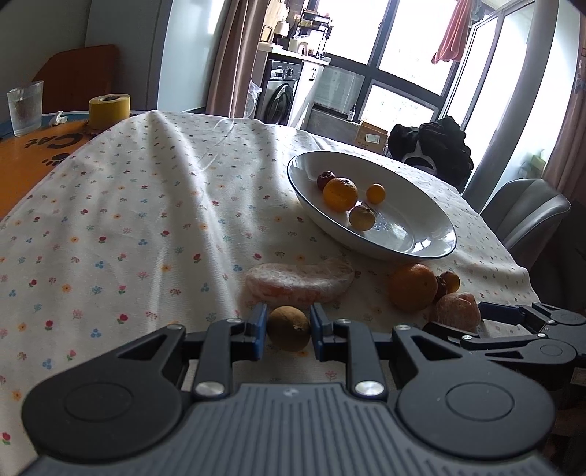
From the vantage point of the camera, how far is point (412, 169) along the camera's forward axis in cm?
54.6

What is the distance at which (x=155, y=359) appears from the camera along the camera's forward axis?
6.7cm

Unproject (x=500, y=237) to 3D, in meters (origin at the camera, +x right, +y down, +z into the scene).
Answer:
(0.947, -0.028, 0.951)

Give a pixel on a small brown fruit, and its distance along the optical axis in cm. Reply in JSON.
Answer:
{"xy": [288, 328], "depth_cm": 12.3}

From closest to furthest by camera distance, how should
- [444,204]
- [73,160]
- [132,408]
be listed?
[132,408]
[73,160]
[444,204]

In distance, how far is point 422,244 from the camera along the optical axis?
0.282 m

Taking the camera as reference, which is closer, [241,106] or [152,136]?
[152,136]

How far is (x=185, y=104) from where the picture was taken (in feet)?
3.068

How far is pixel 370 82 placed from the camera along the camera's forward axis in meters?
2.321

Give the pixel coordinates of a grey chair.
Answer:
(523,212)

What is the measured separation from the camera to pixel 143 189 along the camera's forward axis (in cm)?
24.8

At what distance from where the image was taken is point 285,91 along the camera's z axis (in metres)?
1.733

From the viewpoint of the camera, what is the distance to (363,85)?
7.809 feet

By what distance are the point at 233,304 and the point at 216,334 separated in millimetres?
85

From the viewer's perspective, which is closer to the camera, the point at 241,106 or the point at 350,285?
the point at 350,285

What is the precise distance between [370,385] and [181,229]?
0.642ft

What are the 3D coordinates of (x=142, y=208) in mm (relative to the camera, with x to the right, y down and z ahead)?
(-136, -33, 225)

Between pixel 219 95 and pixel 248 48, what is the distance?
0.885ft

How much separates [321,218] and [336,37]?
291.1cm
